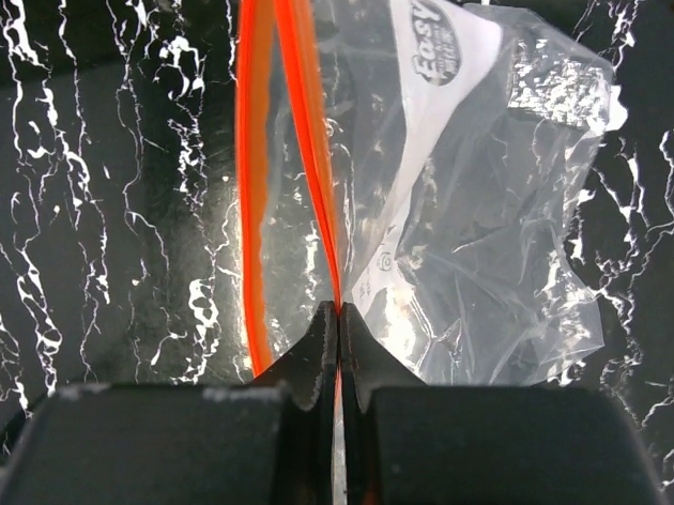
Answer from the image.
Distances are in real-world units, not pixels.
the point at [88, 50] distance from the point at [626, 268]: 447 millimeters
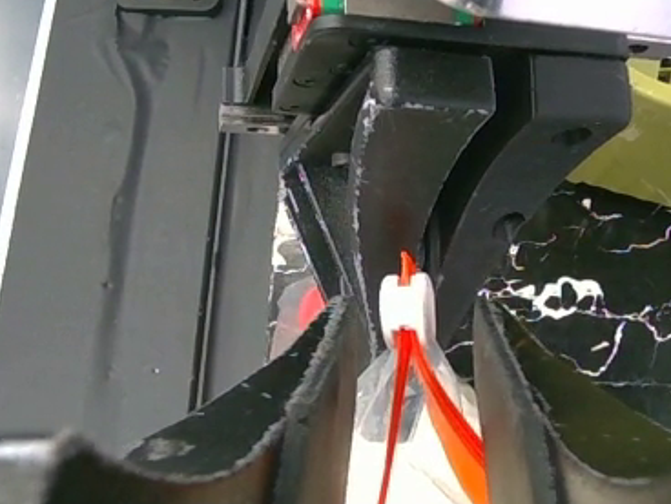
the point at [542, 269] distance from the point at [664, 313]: 79 millimeters
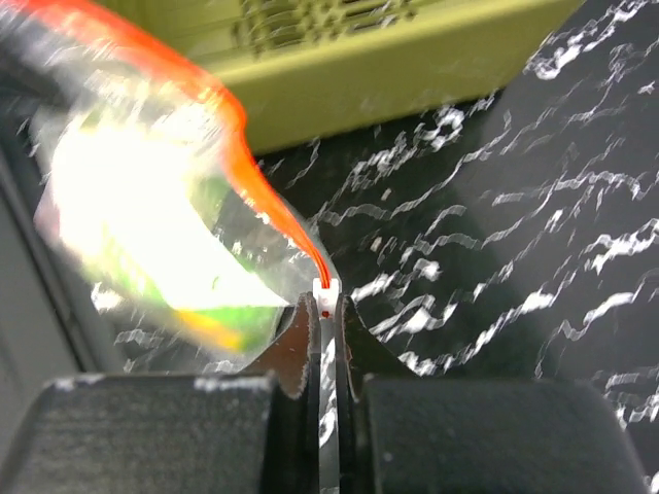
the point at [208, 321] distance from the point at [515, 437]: 180 millimeters
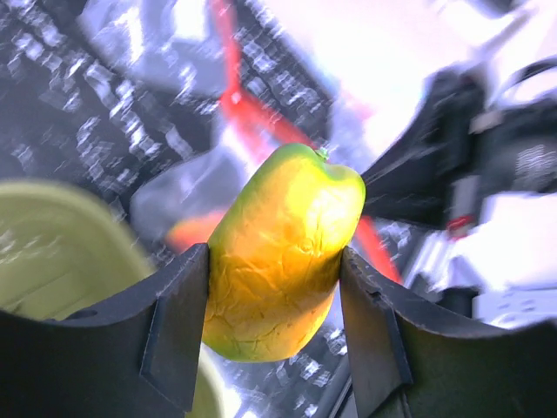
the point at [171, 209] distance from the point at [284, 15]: 510 millimeters
